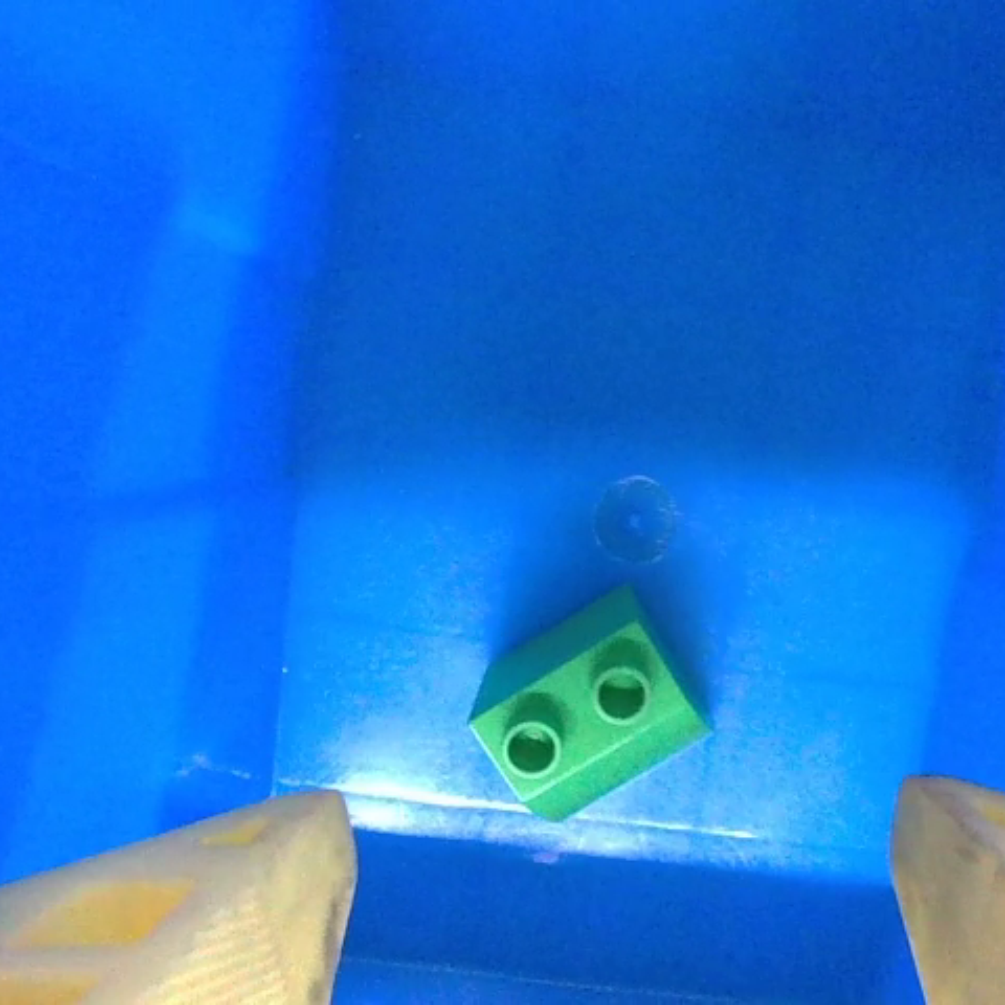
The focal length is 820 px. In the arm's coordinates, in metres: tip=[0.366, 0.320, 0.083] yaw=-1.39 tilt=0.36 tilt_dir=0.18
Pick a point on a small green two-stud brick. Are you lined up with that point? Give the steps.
Small green two-stud brick: pixel (591, 727)
Where the gripper would land: (620, 724)
Gap right in the picture ≈ -0.004 m
Gap up in the picture ≈ 0.000 m
Picture right, in the arm's axes = (cos(yaw), sin(yaw)) = (cos(-1.39), sin(-1.39)) = (0.180, -0.984)
Picture up, in the arm's axes = (-sin(yaw), cos(yaw)) = (0.984, 0.180)
Move = gap right * picture right + gap up * picture up = -0.004 * (0.180, -0.984) + 0.000 * (0.984, 0.180) = (-0.001, 0.004) m
New position = tip + move = (0.366, 0.320) + (-0.001, 0.004) = (0.365, 0.324) m
Length of the move = sqrt((-0.001)^2 + 0.004^2) = 0.004 m
Lined up (within 0.02 m)? 0.004 < 0.02, so yes
